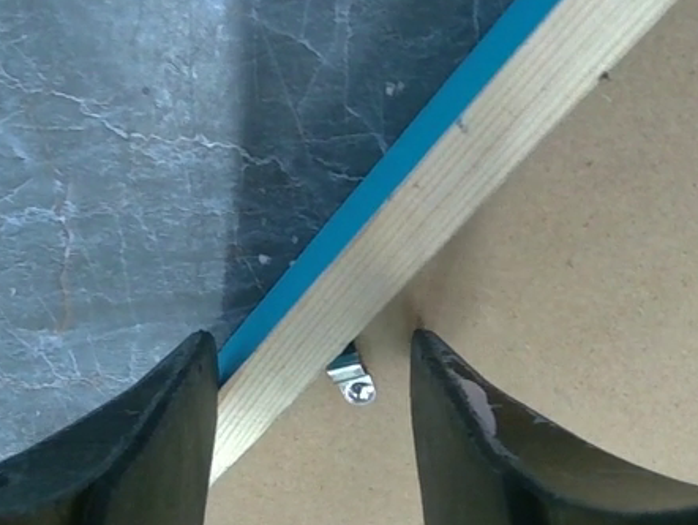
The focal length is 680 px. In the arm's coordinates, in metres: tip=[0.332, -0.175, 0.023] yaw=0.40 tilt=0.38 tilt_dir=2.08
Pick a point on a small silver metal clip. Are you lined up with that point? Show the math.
Small silver metal clip: pixel (354, 385)
Where the gripper would land: (313, 348)
Offset right in the image ~ 0.010 m
Offset up in the image ~ -0.014 m
Image right, in the arm's axes = (cos(yaw), sin(yaw)) = (cos(0.40), sin(0.40)) = (0.921, 0.389)
Image up, in the arm's axes = (-sin(yaw), cos(yaw)) = (-0.389, 0.921)
Move = offset right * image right + offset up * image up = 0.010 * (0.921, 0.389) + (-0.014) * (-0.389, 0.921) = (0.015, -0.009) m
Target = tip + move = (0.332, -0.175) + (0.015, -0.009) = (0.347, -0.184) m
Length of the move = sqrt(0.015**2 + (-0.009)**2) = 0.017 m
Lined up (within 0.02 m)? 0.017 < 0.02, so yes
